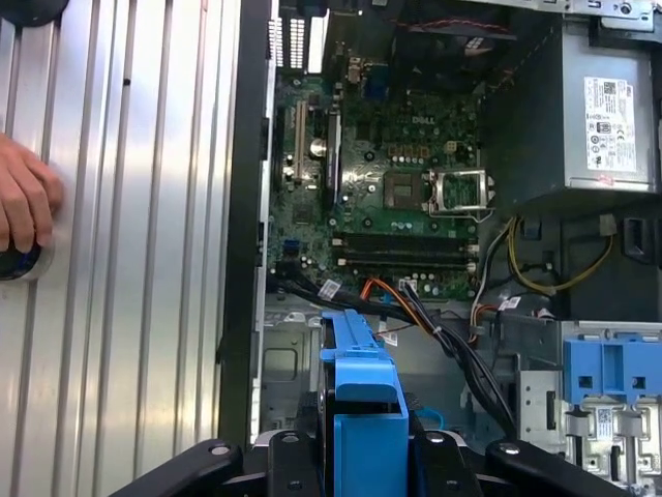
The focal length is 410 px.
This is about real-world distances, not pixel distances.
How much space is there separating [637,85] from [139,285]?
1.652 ft

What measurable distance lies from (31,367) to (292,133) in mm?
369

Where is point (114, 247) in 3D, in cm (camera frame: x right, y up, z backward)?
(-23.4, 0.7, -44.3)

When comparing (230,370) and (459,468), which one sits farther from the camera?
(230,370)

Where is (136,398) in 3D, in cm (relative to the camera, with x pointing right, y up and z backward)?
(-20.5, -15.2, -43.1)

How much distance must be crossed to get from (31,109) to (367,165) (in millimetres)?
378

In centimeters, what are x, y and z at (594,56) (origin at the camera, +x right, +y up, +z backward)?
(21.9, 16.4, -33.5)

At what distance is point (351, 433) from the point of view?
4.58 inches

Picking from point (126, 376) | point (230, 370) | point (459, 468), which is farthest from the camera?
point (126, 376)

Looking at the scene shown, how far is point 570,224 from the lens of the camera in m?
0.464

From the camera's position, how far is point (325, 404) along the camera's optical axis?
125 millimetres

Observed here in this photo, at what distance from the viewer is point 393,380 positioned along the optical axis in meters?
0.121

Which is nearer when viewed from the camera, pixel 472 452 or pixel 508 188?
pixel 472 452

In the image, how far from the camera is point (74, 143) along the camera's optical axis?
1.474 ft

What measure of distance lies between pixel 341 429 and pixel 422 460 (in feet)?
0.079

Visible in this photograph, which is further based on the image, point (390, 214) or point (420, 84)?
point (390, 214)

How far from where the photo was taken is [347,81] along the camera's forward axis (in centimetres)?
45.4

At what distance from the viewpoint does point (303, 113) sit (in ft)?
1.444

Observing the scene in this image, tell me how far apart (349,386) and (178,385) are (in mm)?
372

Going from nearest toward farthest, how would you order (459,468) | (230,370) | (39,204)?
(459,468) → (230,370) → (39,204)

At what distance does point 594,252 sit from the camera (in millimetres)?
424

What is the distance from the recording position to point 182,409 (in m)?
0.434

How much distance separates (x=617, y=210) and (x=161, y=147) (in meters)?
0.471
